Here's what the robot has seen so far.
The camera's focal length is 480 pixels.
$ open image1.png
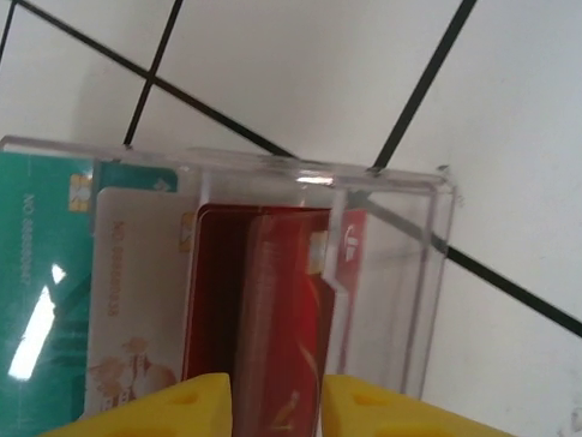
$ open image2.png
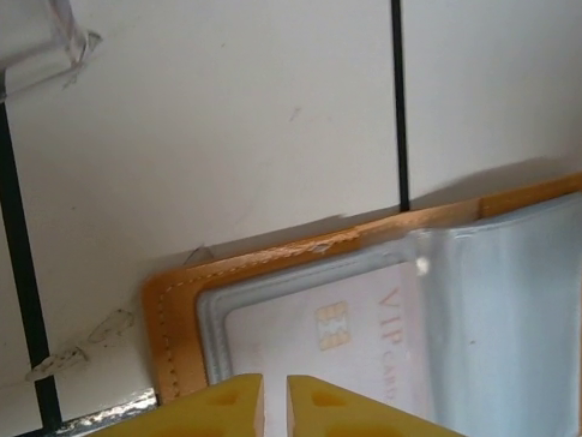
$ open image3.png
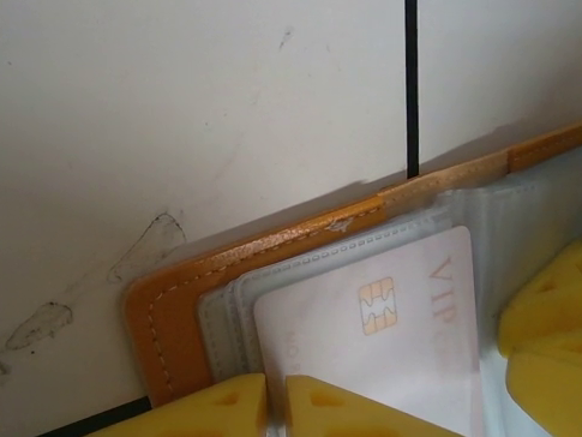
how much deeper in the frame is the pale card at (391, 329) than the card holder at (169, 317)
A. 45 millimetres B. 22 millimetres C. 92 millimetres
B
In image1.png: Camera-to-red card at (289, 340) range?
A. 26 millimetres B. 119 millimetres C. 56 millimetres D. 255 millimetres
B
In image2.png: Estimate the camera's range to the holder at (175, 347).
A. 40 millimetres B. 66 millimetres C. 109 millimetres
C
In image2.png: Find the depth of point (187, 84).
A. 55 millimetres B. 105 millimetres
B
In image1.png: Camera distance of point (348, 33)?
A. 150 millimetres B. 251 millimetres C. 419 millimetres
A
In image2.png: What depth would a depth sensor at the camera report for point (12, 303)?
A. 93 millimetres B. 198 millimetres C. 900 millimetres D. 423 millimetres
A
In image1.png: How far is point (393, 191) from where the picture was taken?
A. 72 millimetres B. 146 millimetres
B
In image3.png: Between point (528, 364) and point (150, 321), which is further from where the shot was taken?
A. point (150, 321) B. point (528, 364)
B
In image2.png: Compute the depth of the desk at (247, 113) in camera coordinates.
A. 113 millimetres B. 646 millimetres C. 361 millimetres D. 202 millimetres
A
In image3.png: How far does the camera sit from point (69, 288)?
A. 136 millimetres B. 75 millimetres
B
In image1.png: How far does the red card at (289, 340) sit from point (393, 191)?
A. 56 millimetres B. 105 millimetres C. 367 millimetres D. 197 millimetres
A
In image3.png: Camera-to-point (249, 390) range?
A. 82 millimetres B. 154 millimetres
A
